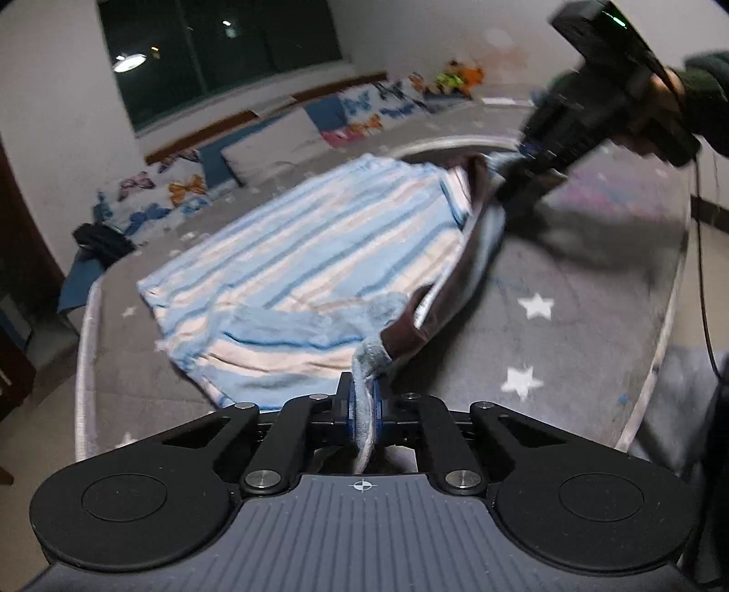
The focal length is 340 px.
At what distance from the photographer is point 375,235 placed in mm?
312

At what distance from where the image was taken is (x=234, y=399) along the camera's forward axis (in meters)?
0.194

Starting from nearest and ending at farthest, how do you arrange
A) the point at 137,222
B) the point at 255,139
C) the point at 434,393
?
1. the point at 434,393
2. the point at 137,222
3. the point at 255,139

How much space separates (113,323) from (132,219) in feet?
4.690

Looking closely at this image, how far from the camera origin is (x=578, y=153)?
189mm

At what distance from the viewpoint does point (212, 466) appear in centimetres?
6.2

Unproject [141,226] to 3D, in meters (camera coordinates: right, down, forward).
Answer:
(-1.104, -0.376, 1.427)

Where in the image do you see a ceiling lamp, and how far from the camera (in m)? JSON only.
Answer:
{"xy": [129, 62], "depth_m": 1.644}

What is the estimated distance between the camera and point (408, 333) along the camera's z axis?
14.6 cm

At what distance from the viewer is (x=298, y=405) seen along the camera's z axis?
100 millimetres

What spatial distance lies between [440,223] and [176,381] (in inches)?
10.41

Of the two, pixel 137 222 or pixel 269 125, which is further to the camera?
pixel 269 125

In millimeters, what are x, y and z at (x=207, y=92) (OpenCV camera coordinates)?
(-1239, -1680, 2170)

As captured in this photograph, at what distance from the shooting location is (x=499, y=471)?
6.9 centimetres

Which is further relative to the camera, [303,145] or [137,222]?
[303,145]

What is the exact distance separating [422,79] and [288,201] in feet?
7.436

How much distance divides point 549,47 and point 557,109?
82.18 inches

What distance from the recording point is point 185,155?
1.561 meters
